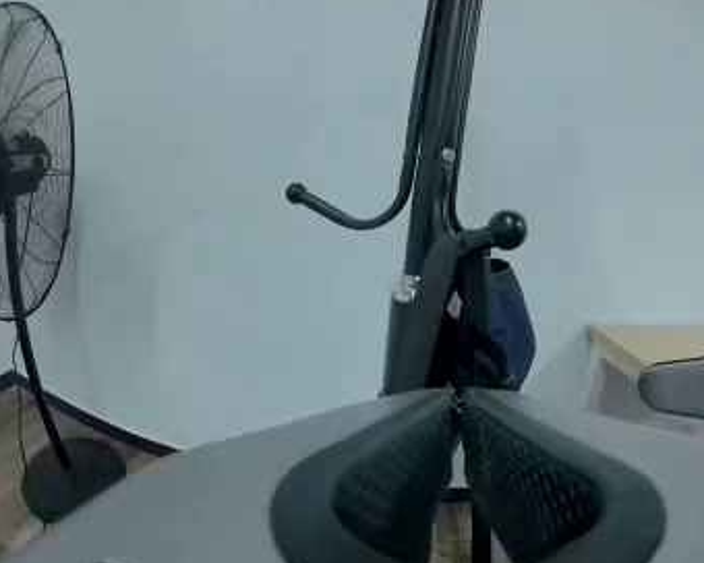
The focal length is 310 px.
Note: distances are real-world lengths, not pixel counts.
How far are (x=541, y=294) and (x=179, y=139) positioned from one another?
121.1cm

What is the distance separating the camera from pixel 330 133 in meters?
0.822

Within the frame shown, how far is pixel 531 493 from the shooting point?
0.069 meters

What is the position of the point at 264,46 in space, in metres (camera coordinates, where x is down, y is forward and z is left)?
(-0.660, 0.796, 0.299)

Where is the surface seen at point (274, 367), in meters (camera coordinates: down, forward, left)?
(0.270, 1.029, 0.249)

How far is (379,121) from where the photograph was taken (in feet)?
2.595

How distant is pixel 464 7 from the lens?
210 millimetres

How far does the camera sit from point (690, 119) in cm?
59.3

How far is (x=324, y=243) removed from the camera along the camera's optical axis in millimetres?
900

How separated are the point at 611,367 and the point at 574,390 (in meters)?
0.190

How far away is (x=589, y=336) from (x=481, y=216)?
563 mm

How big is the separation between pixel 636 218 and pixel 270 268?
1.180 m

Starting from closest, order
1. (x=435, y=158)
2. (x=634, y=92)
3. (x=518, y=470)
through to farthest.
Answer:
1. (x=518, y=470)
2. (x=435, y=158)
3. (x=634, y=92)

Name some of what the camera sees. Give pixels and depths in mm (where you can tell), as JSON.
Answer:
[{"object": "smooth white wall", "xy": [212, 23], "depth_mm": 808}, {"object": "black strap", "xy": [417, 319]}]

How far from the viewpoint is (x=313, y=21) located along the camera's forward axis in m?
0.754

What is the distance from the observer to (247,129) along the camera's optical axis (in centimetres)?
86.1

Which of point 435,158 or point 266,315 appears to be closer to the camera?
point 435,158
